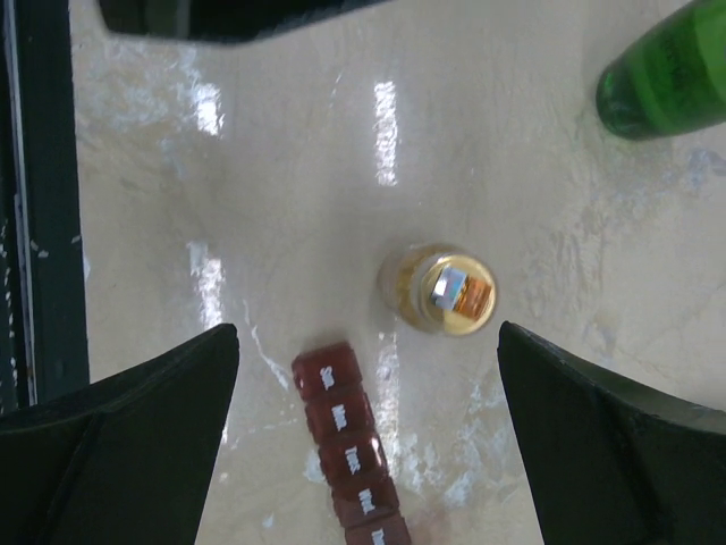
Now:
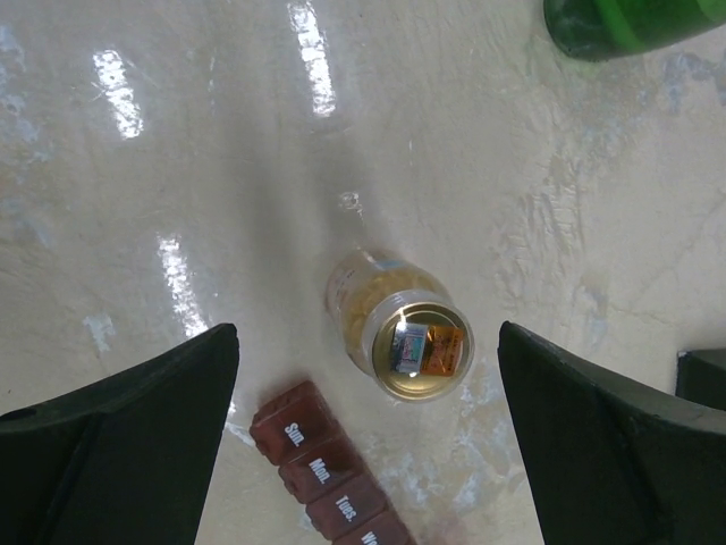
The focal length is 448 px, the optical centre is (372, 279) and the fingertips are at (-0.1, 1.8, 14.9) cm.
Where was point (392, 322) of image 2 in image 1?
[439, 266]
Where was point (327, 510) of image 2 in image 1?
[336, 457]
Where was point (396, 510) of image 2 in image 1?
[394, 484]
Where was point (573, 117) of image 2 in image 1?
[607, 180]
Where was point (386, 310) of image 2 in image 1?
[435, 257]
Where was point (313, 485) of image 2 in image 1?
[330, 430]
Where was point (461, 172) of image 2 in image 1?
[508, 201]
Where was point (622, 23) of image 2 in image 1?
[655, 106]
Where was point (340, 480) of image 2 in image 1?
[354, 432]
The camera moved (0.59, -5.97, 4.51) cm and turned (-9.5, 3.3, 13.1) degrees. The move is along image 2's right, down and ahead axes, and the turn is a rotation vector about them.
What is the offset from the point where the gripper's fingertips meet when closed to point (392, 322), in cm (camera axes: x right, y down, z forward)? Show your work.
In image 1: (439, 266)
Lens distortion: small
With the camera's turn undone = (439, 266) rotated by (9.5, -3.3, -13.1) degrees = (401, 179)
Shift in y = 179 - 322 = -143 px
Pixels from centre = 179 - 279 = -100 px
Depth = (focal length · move down - pixels from centre · move ahead) / shift = (448 · (-5.97) - (-100) · 4.51) / (-143) = (-2674.56 - (-451)) / (-143) = -2223.56 / (-143) = 15.5 cm
Right of the camera = (x - centre x) · depth / focal length = (392 - 372) · 15.5 / 448 = 0.7 cm
Down from the camera = (y - centre y) · depth / focal length = (322 - 279) · 15.5 / 448 = 1.5 cm
Offset = (right, down, depth) - fingertips = (0.7, 1.5, 15.5) - (-0.1, 1.8, 14.9) = (0.8, -0.3, 0.6) cm
Between the fingers? maybe
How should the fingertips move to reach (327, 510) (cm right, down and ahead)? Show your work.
In image 1: (336, 457)
Lens distortion: small
With the camera's turn undone = (336, 457) rotated by (9.5, -3.3, -13.1) degrees = (344, 383)
Shift in y = 383 - 510 = -127 px
Pixels from centre = 383 - 279 = 104 px
Depth = (focal length · move down - pixels from centre · move ahead) / shift = (448 · (-5.97) - 104 · 4.51) / (-127) = (-2674.56 - 469.04) / (-127) = -3143.6 / (-127) = 24.8 cm
Right of the camera = (x - centre x) · depth / focal length = (327 - 372) · 24.8 / 448 = -2.5 cm
Down from the camera = (y - centre y) · depth / focal length = (510 - 279) · 24.8 / 448 = 12.8 cm
Offset = (right, down, depth) - fingertips = (-2.5, 12.8, 24.8) - (-0.1, 1.8, 14.9) = (-2.4, 11.0, 9.9) cm
Between the fingers? no
